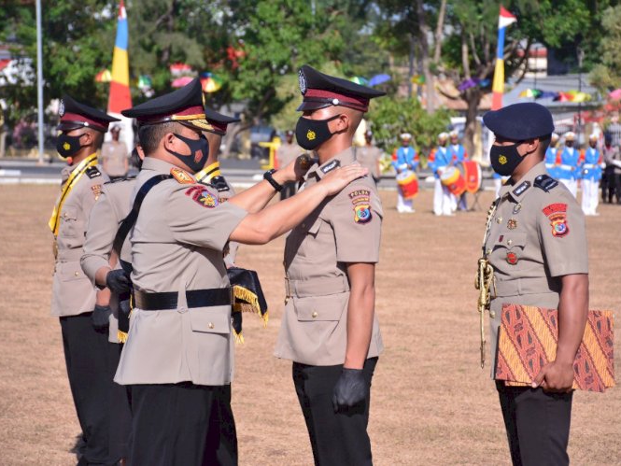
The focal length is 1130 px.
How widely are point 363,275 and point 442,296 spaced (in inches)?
348

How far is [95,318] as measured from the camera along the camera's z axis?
575 centimetres

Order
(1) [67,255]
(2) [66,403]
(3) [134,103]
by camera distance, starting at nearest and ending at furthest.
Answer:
(1) [67,255]
(2) [66,403]
(3) [134,103]

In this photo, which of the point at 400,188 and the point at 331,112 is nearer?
the point at 331,112

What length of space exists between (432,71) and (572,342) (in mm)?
54002

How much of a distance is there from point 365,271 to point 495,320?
0.68 m

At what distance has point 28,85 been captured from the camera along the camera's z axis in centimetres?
5739

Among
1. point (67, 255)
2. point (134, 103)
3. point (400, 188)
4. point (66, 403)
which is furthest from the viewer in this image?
point (134, 103)

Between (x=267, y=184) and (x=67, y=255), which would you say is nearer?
(x=267, y=184)

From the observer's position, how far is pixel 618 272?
1541 cm

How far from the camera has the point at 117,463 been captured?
5.99 meters

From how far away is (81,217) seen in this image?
6307mm

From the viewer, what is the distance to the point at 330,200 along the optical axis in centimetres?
446

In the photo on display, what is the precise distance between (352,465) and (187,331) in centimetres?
86

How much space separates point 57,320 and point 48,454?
464cm

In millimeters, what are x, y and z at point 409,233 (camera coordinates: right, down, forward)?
(1857, 18, 21102)

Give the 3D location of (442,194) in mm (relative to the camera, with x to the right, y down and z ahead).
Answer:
(3006, -874, 25664)

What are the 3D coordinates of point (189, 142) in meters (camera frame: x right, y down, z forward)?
(-0.48, -0.36, 4.48)

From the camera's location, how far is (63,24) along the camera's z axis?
5724 centimetres

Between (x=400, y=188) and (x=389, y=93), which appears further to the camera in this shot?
(x=389, y=93)

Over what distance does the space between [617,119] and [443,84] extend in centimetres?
2824

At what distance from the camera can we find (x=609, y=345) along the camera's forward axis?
462 centimetres

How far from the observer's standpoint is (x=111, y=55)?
55.0 meters
